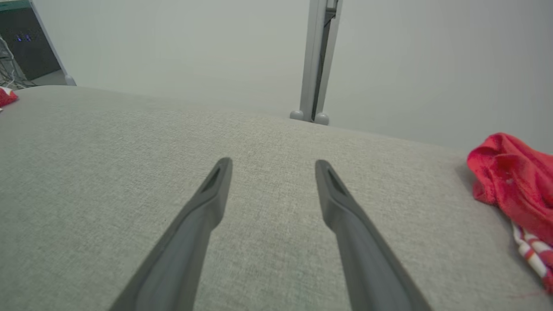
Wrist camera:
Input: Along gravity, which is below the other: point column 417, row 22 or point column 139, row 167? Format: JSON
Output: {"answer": "point column 139, row 167"}
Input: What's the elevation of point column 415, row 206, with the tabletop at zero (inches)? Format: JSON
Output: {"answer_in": 0.0}
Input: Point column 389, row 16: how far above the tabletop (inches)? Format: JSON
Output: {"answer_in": 4.8}
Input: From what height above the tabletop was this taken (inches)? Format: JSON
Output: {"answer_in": 5.3}
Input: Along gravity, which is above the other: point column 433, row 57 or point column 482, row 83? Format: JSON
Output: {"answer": "point column 433, row 57"}
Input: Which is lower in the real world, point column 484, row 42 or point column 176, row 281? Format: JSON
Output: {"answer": "point column 176, row 281"}
